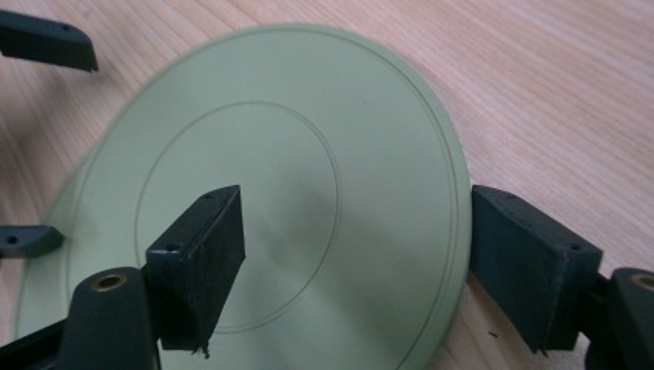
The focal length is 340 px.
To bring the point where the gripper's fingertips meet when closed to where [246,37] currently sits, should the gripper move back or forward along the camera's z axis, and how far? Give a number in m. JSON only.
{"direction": "forward", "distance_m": 0.023}

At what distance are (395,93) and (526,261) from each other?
0.06 metres

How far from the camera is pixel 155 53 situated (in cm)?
18.2

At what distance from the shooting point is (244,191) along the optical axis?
0.11 metres

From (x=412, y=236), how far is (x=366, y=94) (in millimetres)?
45

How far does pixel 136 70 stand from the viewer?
0.599ft

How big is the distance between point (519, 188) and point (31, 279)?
0.19 metres

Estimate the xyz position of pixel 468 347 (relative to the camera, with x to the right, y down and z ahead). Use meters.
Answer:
(0.043, 0.050, 0.101)

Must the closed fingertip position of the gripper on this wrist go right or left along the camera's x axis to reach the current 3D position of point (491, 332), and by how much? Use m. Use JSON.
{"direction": "right", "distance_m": 0.041}

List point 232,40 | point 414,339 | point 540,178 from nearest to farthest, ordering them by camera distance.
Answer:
point 414,339 < point 540,178 < point 232,40

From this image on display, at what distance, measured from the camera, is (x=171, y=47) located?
0.18 metres

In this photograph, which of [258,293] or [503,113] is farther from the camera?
[503,113]

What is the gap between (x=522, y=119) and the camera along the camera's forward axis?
11.5cm

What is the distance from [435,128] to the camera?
0.310 ft

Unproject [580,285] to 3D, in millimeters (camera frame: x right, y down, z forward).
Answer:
(46, 18, 60)

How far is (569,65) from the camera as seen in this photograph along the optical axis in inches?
4.54

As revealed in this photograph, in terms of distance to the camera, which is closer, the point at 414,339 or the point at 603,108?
the point at 414,339

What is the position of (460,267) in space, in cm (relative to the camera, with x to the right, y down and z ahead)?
(3.4, 2.1, 8.4)

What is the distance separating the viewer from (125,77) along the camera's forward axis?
18.4 centimetres

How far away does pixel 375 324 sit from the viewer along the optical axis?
85mm

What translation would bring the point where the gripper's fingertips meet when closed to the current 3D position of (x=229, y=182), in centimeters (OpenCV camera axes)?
(-4.2, -0.7, 0.1)

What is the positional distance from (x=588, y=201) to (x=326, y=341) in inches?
3.53

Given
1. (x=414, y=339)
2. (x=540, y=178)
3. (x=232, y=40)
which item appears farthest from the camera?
(x=232, y=40)

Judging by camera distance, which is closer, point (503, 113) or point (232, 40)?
point (503, 113)

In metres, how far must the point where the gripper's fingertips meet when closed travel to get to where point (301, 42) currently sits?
0.06

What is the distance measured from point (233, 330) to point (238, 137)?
62 millimetres
